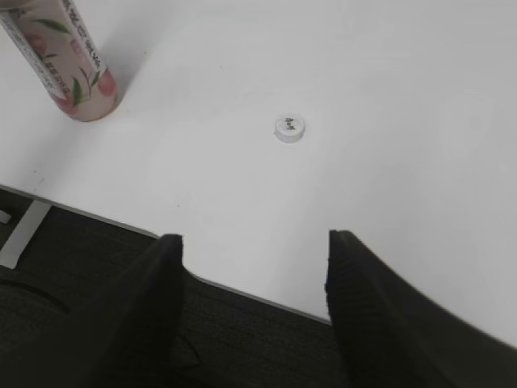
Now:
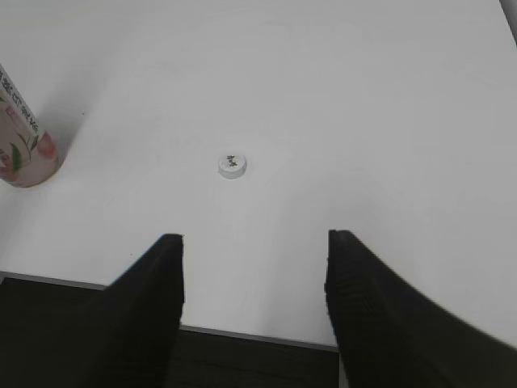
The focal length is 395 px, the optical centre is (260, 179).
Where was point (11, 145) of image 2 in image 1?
[73, 78]
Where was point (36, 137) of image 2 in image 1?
[98, 72]
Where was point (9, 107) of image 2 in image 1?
[74, 40]
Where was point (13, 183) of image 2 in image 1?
[72, 116]
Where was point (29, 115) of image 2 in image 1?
[92, 50]
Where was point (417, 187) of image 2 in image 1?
[489, 181]
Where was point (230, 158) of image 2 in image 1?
[289, 121]
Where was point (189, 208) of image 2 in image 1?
[239, 167]
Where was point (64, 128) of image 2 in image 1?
[125, 66]
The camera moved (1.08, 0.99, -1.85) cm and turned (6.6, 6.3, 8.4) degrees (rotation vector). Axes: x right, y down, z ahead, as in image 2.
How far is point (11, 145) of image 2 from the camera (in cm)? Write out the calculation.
Same point in image 1: (73, 78)
Lens distortion: small
Corrected for the turn = (73, 78) rotated by (-6.6, -6.3, -8.4) degrees = (11, 153)
Parallax in y = 153 - 145 = 8 px, too small to triangulate
Depth: about 37.5 cm
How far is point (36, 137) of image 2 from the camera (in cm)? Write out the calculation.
Same point in image 1: (98, 72)
Lens distortion: small
Corrected for the turn = (98, 72) rotated by (-6.6, -6.3, -8.4) degrees = (38, 144)
Parallax in y = 144 - 137 = 7 px, too small to triangulate
Depth: about 39.3 cm
